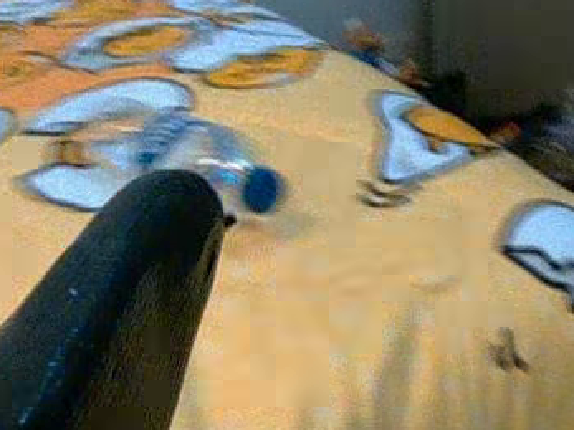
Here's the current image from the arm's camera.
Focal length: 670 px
The camera sees point (316, 167) at a depth of 51 centimeters.
From the lens, point (463, 268) is about 40 centimeters away.
Point (98, 78) has a depth from the camera of 72 centimeters.
The scene depth at point (424, 250) is 42 centimeters.
Comparing how far point (485, 333) and point (119, 25) are from the camera, the farther is point (119, 25).
The estimated depth of point (184, 12) from the camera is 93 centimeters.
